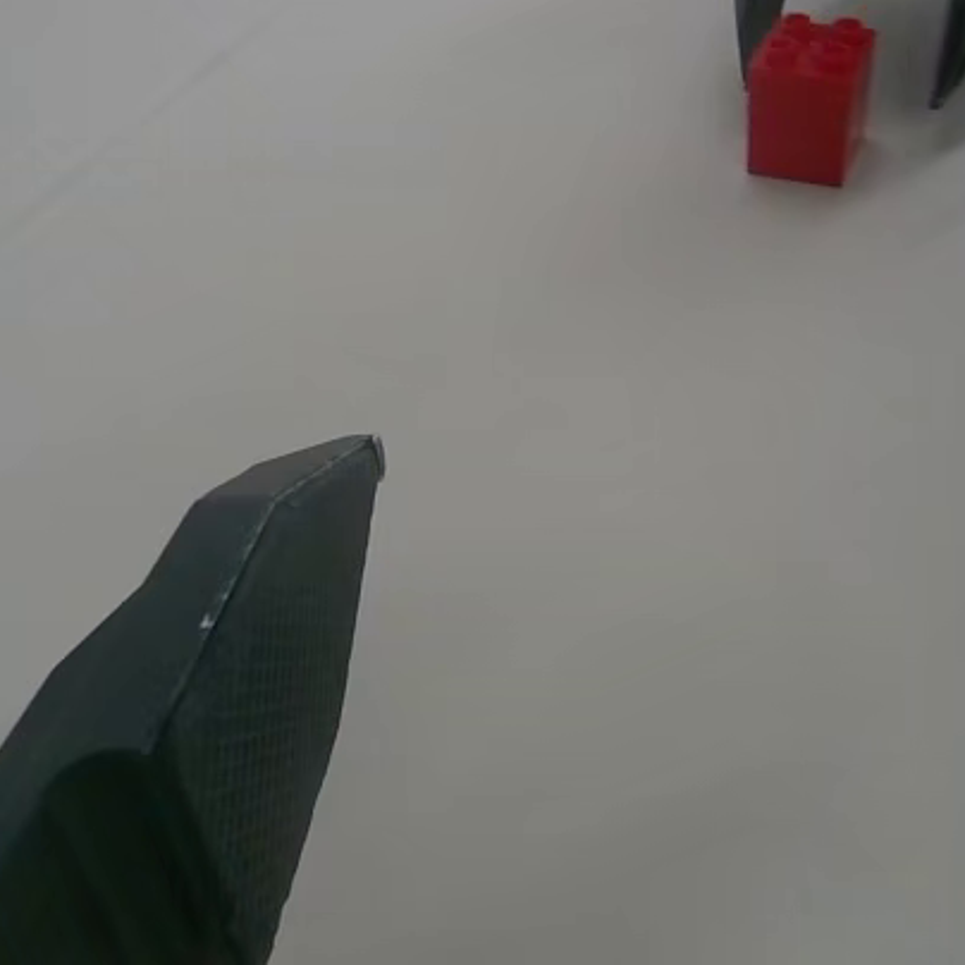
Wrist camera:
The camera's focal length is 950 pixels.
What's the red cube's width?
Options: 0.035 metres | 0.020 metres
0.035 metres
